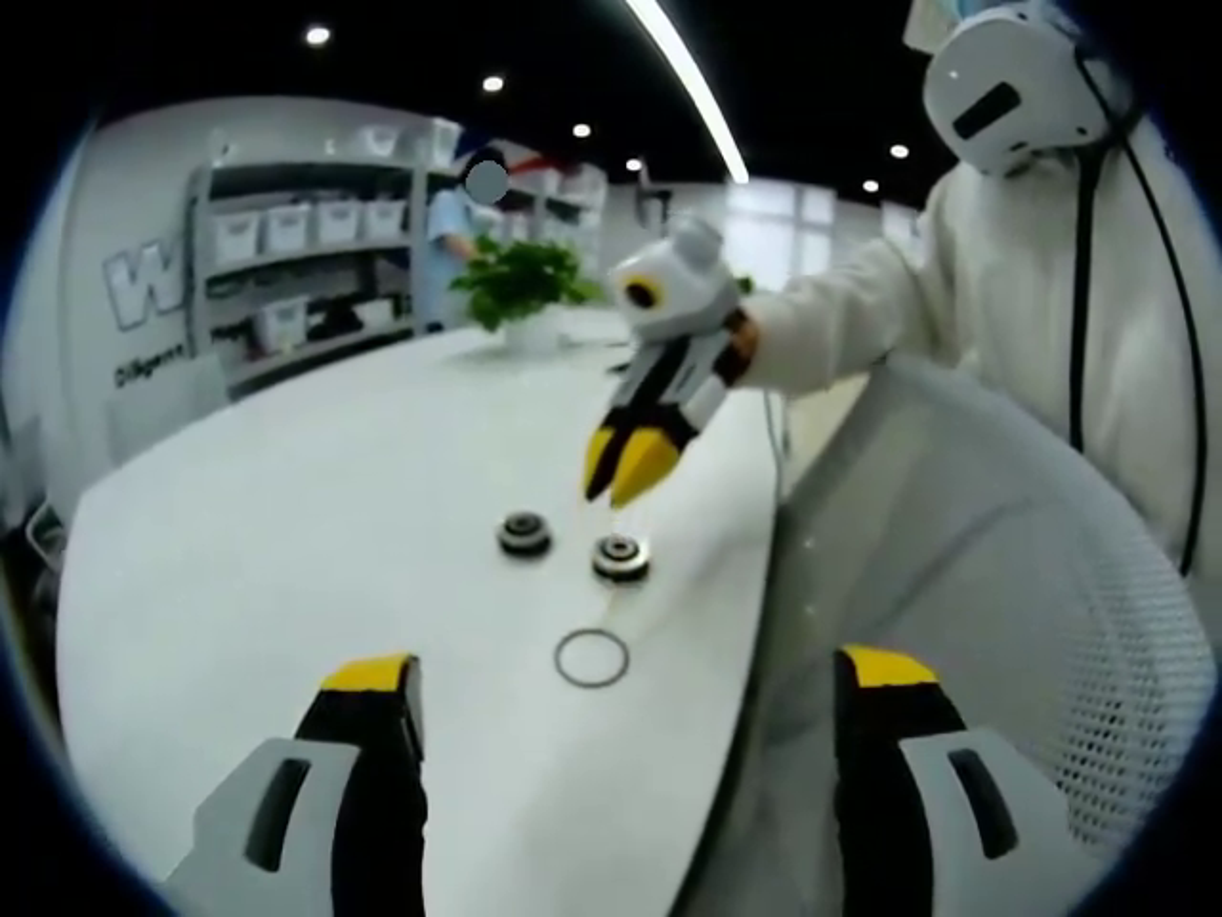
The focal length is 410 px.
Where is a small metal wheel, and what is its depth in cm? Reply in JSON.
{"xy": [524, 535], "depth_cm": 29.8}
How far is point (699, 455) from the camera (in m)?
0.48
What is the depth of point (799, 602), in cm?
27.2
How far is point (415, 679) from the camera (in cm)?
9.1
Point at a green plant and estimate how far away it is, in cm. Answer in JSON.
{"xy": [520, 277], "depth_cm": 83.0}
